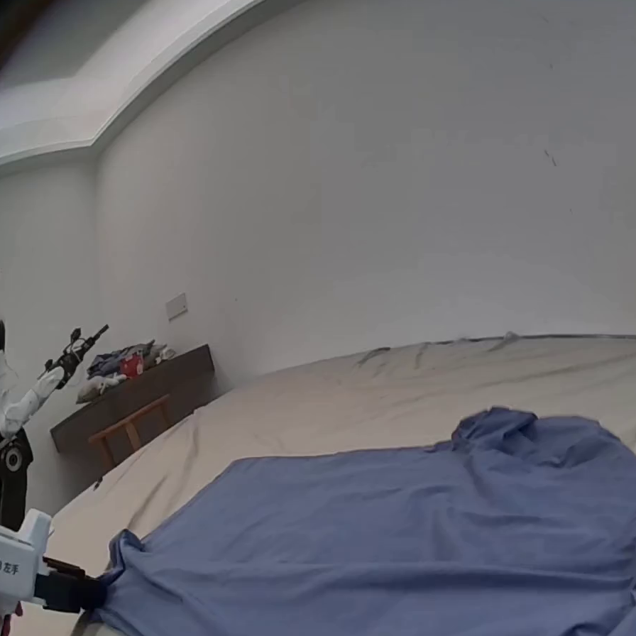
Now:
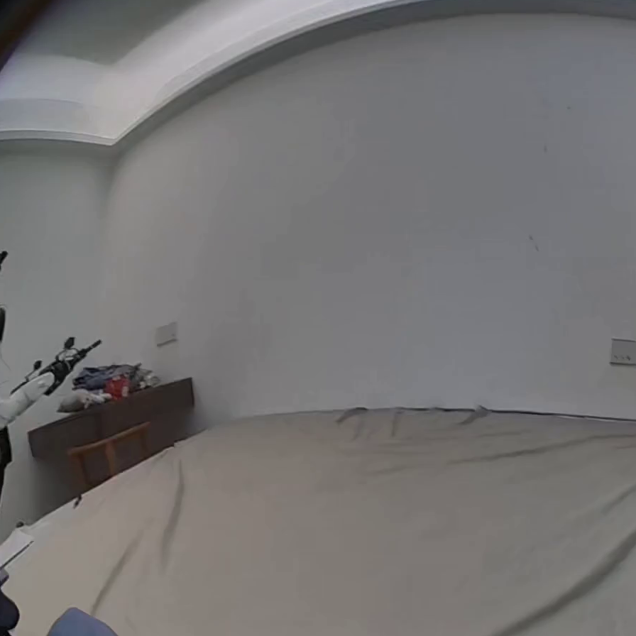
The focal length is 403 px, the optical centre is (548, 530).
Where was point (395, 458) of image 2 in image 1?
[417, 389]
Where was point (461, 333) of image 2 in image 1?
[483, 259]
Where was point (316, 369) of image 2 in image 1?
[334, 315]
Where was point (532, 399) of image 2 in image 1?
[566, 322]
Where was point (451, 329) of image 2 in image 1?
[472, 256]
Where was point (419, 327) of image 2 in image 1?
[437, 258]
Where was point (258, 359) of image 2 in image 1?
[272, 315]
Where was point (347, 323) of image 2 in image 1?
[360, 264]
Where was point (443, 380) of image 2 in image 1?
[468, 310]
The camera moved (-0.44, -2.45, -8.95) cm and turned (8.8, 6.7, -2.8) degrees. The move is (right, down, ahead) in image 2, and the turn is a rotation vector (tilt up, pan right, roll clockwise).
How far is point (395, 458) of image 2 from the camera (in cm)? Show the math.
Same point in image 1: (417, 389)
Lens distortion: too large to triangulate
Depth by eye: about 89.2 cm
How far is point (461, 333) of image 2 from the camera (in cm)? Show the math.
Same point in image 1: (483, 259)
Lens distortion: too large to triangulate
Depth by eye: about 134.7 cm
